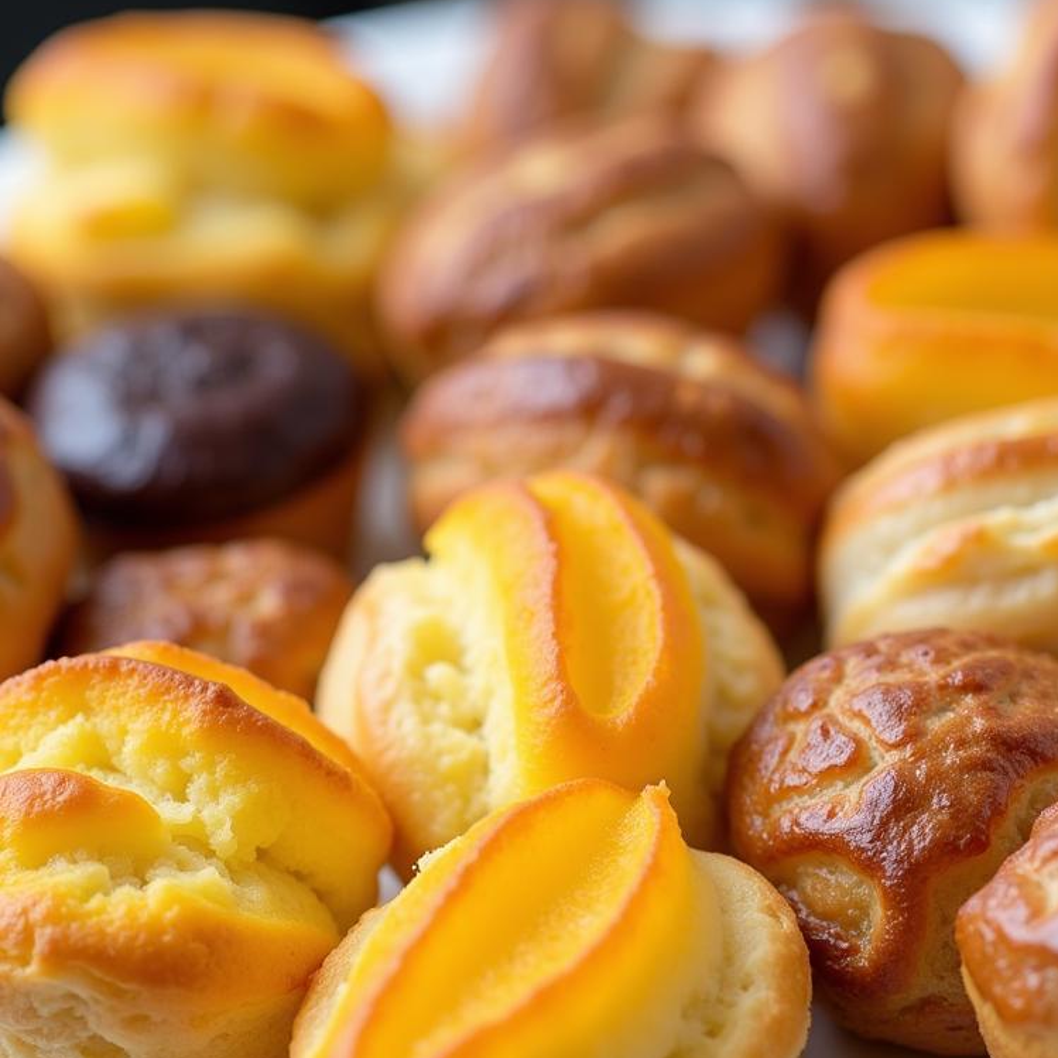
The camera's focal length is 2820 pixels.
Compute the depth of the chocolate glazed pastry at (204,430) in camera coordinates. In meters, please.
about 0.423 meters
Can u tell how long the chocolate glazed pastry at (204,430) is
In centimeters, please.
about 5.0 centimeters
